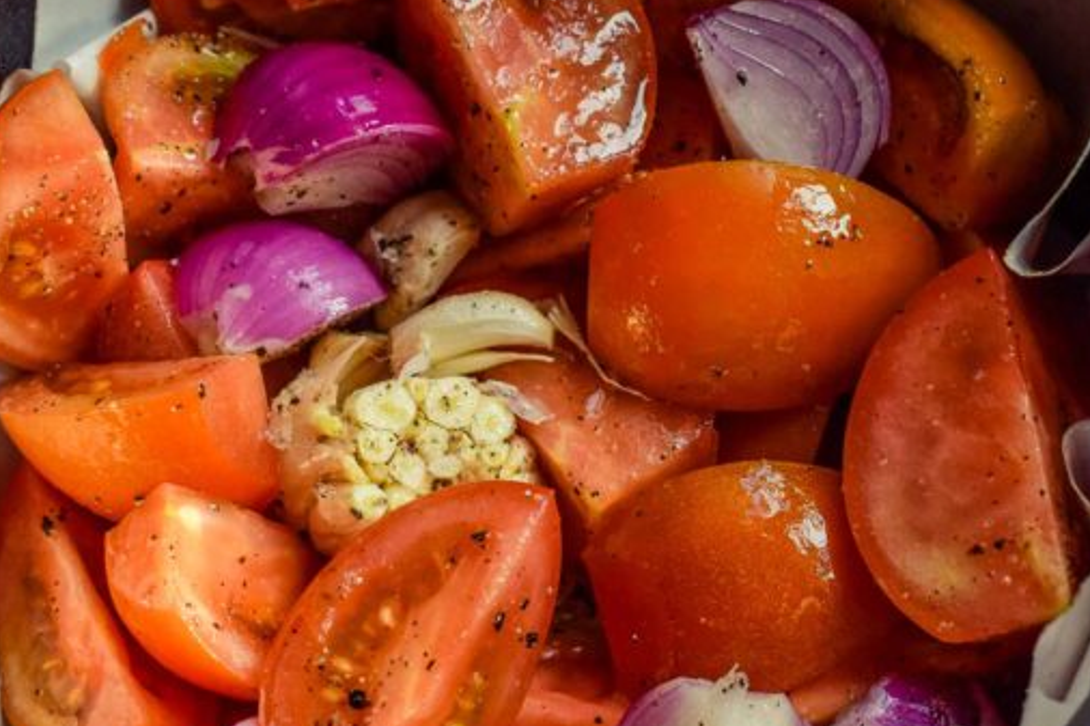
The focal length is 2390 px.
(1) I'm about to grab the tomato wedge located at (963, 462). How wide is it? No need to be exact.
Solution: ~34 mm
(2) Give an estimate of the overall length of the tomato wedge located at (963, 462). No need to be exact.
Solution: ~60 mm
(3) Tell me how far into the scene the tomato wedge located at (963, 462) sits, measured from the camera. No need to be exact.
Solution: ~387 mm
